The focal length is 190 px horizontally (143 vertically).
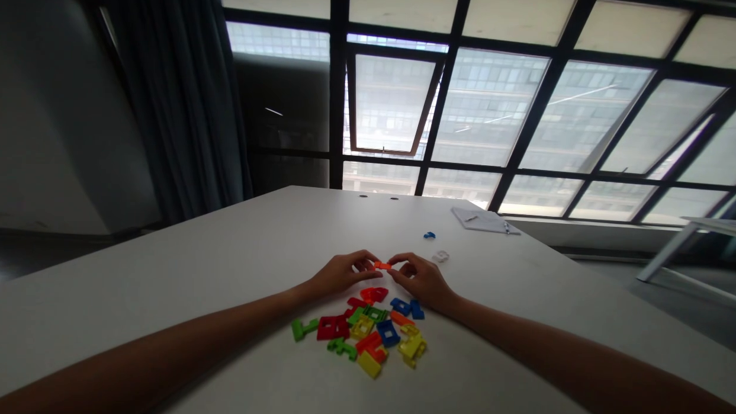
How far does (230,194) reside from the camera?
5.632 feet

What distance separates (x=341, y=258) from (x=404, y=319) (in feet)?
0.543

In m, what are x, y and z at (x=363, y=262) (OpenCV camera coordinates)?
(-0.006, 0.153, 0.390)

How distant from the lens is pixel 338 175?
170.9 centimetres

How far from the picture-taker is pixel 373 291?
0.356 m

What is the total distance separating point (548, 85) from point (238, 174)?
2689 mm

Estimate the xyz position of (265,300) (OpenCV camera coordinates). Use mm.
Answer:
(-155, 190, 298)

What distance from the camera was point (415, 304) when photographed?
33.2cm

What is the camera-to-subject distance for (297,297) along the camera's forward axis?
0.310 meters

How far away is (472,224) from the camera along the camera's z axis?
74.8 cm

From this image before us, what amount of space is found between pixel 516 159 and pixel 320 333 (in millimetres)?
2045

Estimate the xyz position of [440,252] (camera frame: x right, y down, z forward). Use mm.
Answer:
(203, 169, 502)

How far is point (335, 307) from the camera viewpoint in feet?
1.037

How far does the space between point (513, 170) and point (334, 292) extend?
1926mm

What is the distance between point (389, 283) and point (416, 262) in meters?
0.107

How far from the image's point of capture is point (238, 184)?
1762mm

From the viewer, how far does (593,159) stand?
5.349ft
